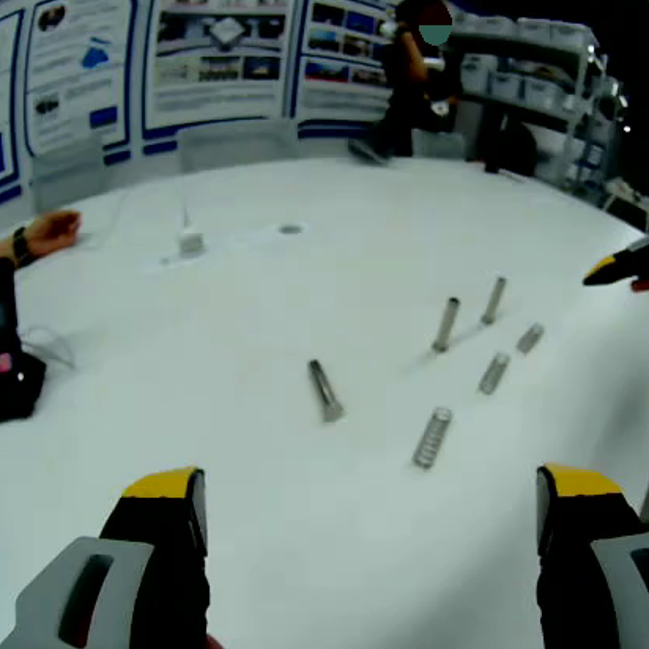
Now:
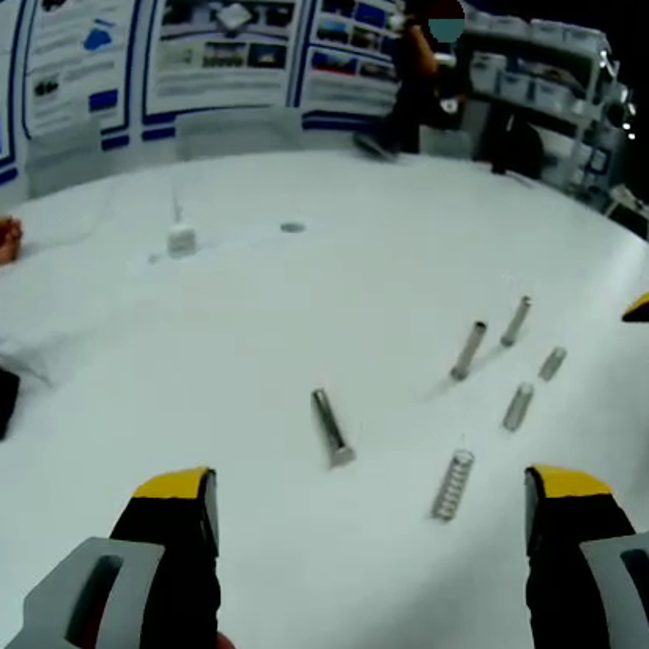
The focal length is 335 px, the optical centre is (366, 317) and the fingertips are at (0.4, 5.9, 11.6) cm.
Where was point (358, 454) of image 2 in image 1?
[347, 411]
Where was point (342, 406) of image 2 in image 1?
[334, 373]
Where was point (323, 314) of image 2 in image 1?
[318, 301]
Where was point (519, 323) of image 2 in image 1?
[496, 302]
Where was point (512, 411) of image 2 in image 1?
[488, 377]
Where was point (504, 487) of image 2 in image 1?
[481, 442]
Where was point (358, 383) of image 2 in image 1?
[348, 356]
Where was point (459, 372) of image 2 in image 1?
[439, 345]
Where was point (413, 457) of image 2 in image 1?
[397, 415]
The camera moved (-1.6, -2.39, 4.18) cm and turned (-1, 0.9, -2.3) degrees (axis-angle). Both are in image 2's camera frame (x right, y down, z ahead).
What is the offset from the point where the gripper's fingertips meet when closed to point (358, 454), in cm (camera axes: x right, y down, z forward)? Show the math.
Same point in image 1: (347, 411)
Lens distortion: too large to triangulate
Depth by eye ≈ 21.6 cm
Right of the camera ≈ -0.5 cm
Down from the camera ≈ 9.4 cm
From the fingertips = (right, down, depth) − fingertips = (-0.5, 9.4, 21.6) − (0.4, 5.9, 11.6) = (-0.9, 3.5, 10.0) cm
If I closed now, would that point be between the fingertips? no
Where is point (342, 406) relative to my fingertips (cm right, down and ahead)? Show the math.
Same point in image 1: (334, 373)
Lens distortion: small
Without the rotation = (334, 373) rotated by (1, -0.9, 2.3) degrees = (327, 366)
Parallax in y = 366 − 406 = -40 px
Pixels from centre = 366 − 317 = 49 px
Depth = (focal length × move down − pixels from centre × move ahead) ÷ parallax = (335 × (-2.39) − 49 × 4.18) ÷ (-40) = (-800.65 − 204.82) ÷ (-40) = -1005.47 ÷ (-40) = 25.1 cm
Right of the camera ≈ -1.8 cm
Down from the camera ≈ 6.9 cm
From the fingertips = (right, down, depth) − fingertips = (-1.8, 6.9, 25.1) − (0.4, 5.9, 11.6) = (-2.2, 1.0, 13.5) cm
If I closed now, would that point be between the fingertips? no
